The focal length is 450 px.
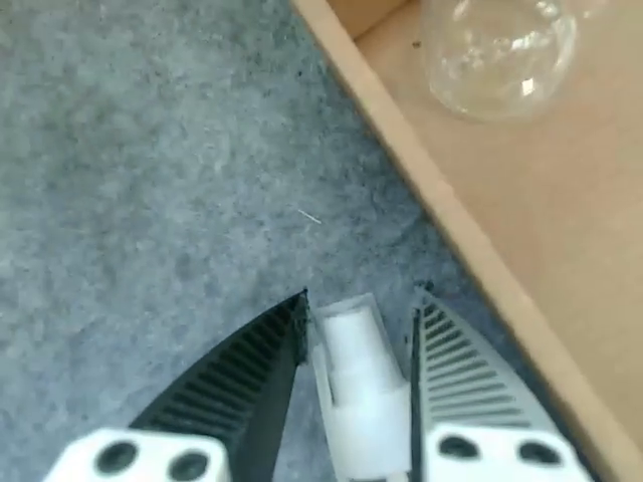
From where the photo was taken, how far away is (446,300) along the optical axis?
0.12 meters

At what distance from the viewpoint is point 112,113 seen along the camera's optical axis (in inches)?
5.94

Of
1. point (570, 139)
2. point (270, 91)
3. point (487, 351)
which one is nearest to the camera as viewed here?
point (487, 351)

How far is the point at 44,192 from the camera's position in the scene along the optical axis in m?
0.15

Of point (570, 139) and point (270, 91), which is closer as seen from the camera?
point (570, 139)

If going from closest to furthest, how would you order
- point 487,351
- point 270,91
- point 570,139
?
point 487,351, point 570,139, point 270,91

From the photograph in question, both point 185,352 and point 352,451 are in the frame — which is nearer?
point 352,451

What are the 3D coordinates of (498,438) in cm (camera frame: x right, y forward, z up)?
(2.9, 7.5, -3.2)

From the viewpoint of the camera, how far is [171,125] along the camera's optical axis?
14.6 cm

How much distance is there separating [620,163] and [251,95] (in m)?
0.10

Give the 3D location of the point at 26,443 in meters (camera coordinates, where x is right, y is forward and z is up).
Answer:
(-0.097, 0.149, -0.067)

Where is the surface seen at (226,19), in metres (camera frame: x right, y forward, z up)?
(-0.030, 0.145, 0.070)

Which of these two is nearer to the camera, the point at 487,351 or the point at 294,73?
the point at 487,351

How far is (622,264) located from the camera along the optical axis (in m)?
0.12

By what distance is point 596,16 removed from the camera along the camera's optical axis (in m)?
0.12

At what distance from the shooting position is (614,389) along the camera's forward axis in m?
0.11

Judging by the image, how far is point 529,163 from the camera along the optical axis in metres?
0.12

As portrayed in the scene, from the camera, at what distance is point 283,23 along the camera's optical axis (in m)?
0.14

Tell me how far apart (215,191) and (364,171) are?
0.153 ft

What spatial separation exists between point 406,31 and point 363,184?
4.5cm

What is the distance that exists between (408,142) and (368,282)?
0.05m

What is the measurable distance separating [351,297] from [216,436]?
5.8cm

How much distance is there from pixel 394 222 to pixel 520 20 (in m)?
0.06
